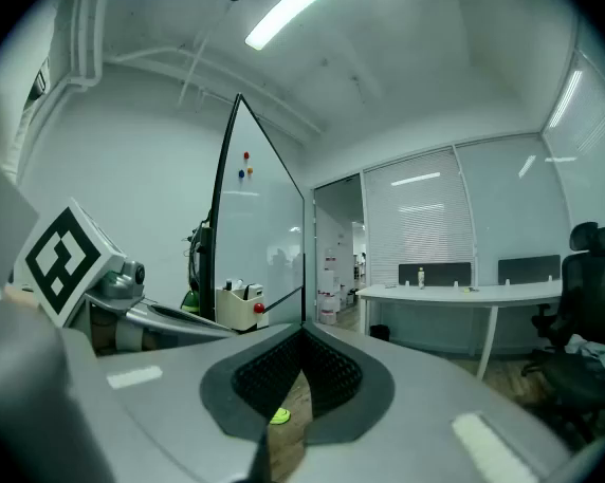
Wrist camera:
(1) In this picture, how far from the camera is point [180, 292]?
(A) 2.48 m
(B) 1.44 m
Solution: B
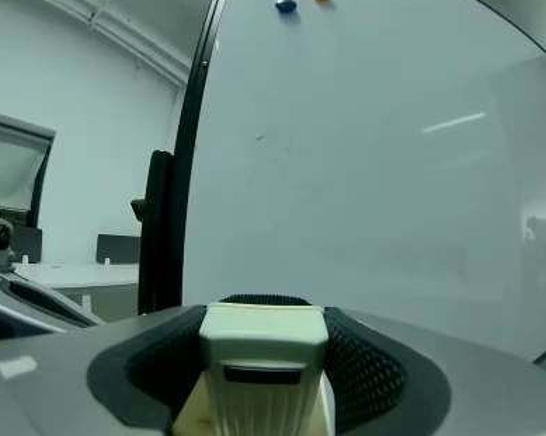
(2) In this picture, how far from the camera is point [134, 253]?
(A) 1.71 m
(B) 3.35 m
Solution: A
